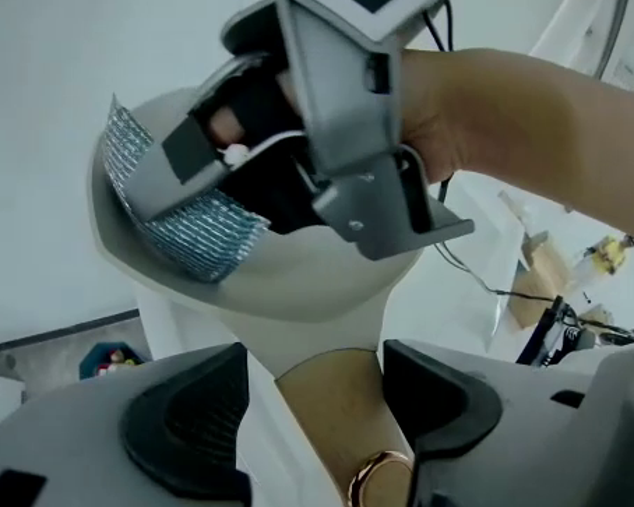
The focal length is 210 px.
Tell me if pixel (326, 104) is nearer to the camera than 20 cm. Yes or no?
Answer: Yes.
Could you estimate how far pixel (450, 226) is from the camera, in cm?
Answer: About 10.7 cm.
Pixel (212, 165) and pixel (185, 232): which of them is farther from the lens?
Answer: Pixel (185, 232).
In three-dimensional space, how far apart are pixel (345, 201) and pixel (212, 165), in cm?
Answer: About 6.7 cm.
Estimate the distance that separates pixel (369, 250) and pixel (450, 226). Answer in cm.
Answer: About 4.8 cm.
Looking at this photo, what's the depth of pixel (345, 201), in cm?
Answer: About 10.2 cm.
What is the depth value of pixel (444, 228), in cm?
Answer: About 10.7 cm.
